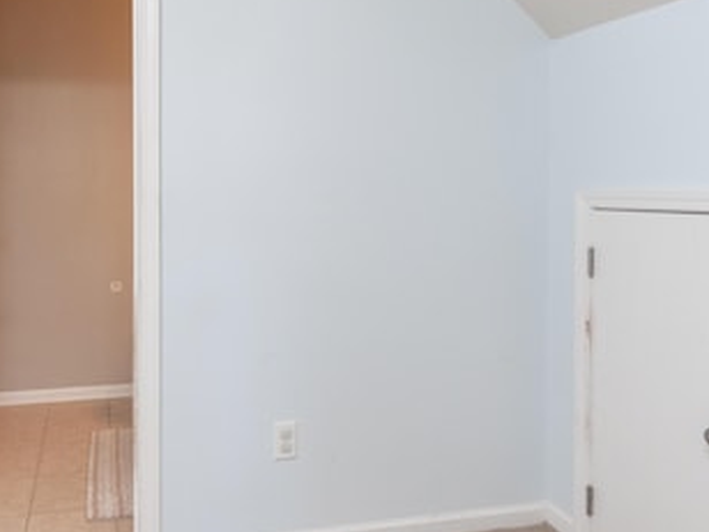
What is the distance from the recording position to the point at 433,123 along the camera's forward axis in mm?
2106

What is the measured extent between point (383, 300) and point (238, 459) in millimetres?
676

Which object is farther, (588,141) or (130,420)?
(130,420)

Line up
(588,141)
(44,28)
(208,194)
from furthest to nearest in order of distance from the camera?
(44,28)
(588,141)
(208,194)

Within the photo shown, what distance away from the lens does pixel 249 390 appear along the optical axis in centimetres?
194

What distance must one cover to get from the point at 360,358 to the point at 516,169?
2.77 ft

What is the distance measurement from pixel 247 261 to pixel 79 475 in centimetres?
132

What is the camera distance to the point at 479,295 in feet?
7.37

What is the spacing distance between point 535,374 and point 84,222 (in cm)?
240

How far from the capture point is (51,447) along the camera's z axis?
2.72 metres

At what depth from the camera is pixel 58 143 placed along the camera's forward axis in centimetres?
316

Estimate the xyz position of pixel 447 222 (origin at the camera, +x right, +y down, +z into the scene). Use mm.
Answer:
(290, -156, 2166)

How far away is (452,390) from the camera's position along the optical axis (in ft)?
7.37

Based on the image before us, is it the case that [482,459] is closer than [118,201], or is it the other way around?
[482,459]

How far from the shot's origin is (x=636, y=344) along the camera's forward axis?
2.04 meters

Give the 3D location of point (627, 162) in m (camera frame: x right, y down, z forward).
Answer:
(0.78, -0.32, 2.00)

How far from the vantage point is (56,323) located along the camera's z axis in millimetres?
3283

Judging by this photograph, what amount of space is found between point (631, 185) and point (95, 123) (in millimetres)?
2626

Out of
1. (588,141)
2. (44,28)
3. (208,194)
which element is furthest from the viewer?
(44,28)

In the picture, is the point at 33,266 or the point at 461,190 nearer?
the point at 461,190

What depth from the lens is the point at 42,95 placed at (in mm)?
3088

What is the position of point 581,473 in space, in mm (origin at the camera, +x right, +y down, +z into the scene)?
(698, 653, 2269)

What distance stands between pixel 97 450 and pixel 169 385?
118 cm
